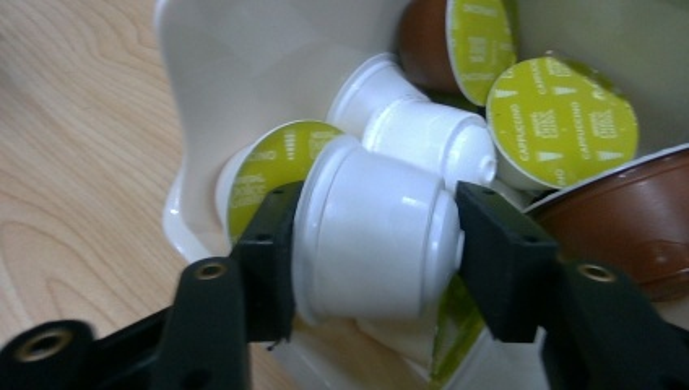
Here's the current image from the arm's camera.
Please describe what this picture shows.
A black two-fingered gripper is positioned around a white capsule above a pale container of white and brown capsules, some with green foil lids, on a wood-grained surface.
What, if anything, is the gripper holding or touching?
The gripper appears to be holding a white plastic capsule between its two fingers.
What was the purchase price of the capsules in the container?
The price of the capsules cannot be determined from the photograph.
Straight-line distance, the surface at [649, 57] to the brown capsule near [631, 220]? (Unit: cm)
7.1 centimeters.
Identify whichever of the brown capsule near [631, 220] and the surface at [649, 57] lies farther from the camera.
The surface at [649, 57].
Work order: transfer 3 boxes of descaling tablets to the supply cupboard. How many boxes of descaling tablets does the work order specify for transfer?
3 boxes
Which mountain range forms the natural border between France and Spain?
The Pyrenees
